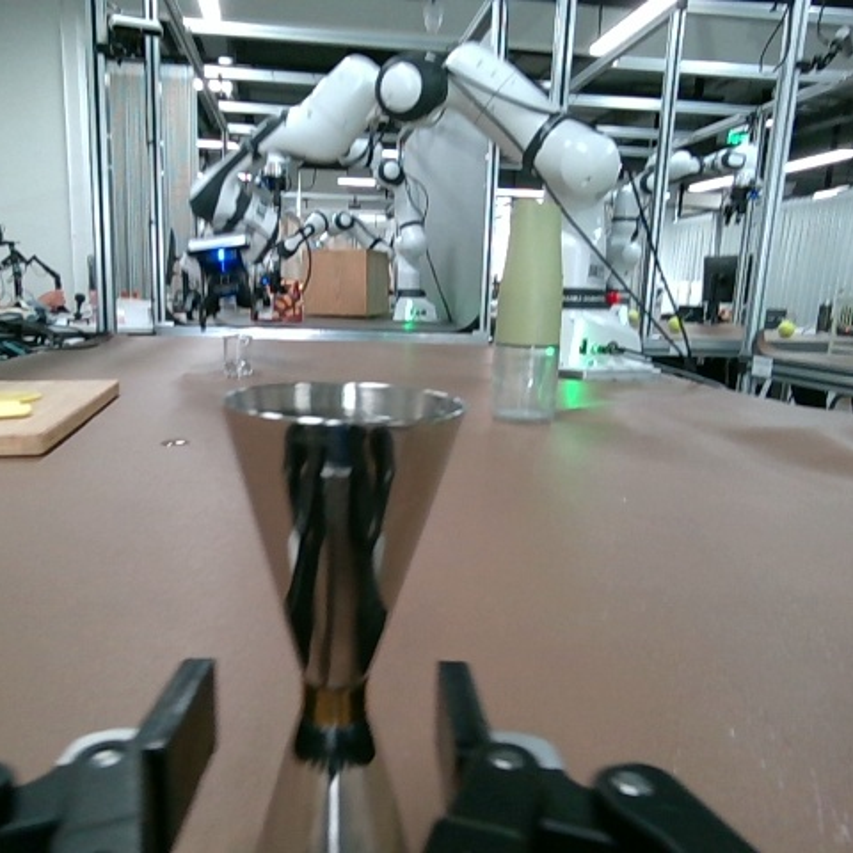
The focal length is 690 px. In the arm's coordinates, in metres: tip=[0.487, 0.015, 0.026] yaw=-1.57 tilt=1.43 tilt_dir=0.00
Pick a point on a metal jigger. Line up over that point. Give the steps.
Metal jigger: at (340, 461)
Spot straight below the gripper: (326, 833)
Error right in the picture ≈ 0.005 m
Error up in the picture ≈ -0.022 m, ignoring height (the point only appears above the landing spot because of the viewpoint)
Picture right, in the arm's axes = (cos(yaw), sin(yaw)) = (cos(-1.57), sin(-1.57)) = (0.001, -1.000)
Picture up, in the arm's axes = (-sin(yaw), cos(yaw)) = (1.000, 0.001)
Move = error right × picture right + error up × picture up = 0.005 × (0.001, -1.000) + (-0.022) × (1.000, 0.001) = (-0.022, -0.005) m
Target = tip + move = (0.487, 0.015) + (-0.022, -0.005) = (0.465, 0.010) m
Distance to move = √((-0.022)² + (-0.005)²) = 0.023 m
Lined up before moving (within 0.02 m)? 0.023 ≥ 0.02, so no
